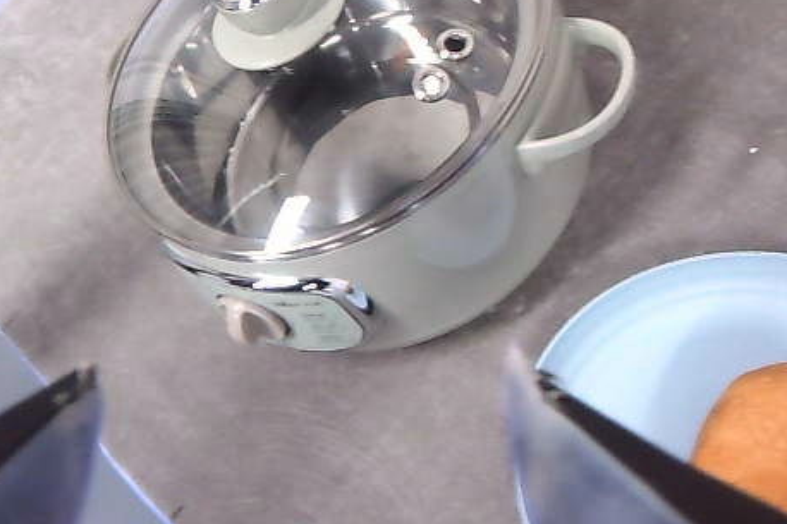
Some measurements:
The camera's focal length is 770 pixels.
<question>Sideways, where's the potato located at (774, 433) compared to the fingertips? No need to be exact.</question>
<answer>180 millimetres right</answer>
<question>Teleop question: on the wrist feed, do I drive up or down to aim at the potato located at (774, 433)?</question>
<answer>down</answer>
<question>Compute the distance along the gripper's forward axis from the finger tips to the potato located at (774, 433). No need to be exact.</question>
<answer>135 millimetres</answer>
